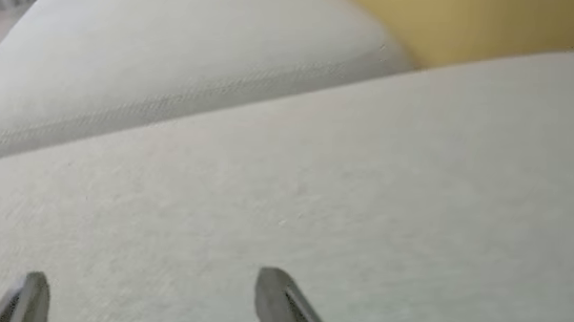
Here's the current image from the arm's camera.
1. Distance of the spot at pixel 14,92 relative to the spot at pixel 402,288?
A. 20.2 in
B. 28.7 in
A.
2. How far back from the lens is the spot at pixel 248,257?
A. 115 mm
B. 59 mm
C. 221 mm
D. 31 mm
C.
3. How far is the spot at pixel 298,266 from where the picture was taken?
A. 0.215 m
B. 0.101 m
A.
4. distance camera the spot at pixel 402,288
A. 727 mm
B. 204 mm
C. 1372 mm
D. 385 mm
B.
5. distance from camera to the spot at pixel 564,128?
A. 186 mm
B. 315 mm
B.
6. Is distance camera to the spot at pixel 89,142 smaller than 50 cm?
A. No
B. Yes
B.
